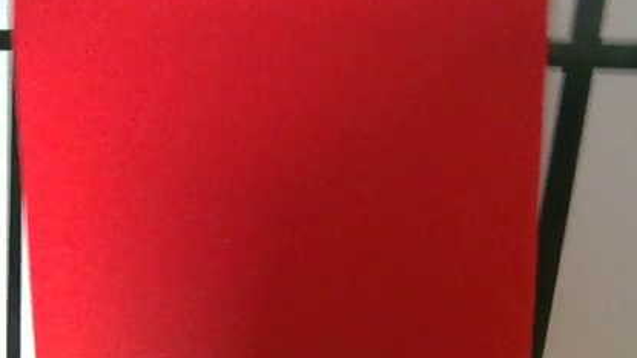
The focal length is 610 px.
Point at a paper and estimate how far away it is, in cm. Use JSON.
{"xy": [277, 191], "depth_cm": 10.4}
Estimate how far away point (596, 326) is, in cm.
8.9
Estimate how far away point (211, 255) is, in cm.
11.1
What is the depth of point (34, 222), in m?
0.124
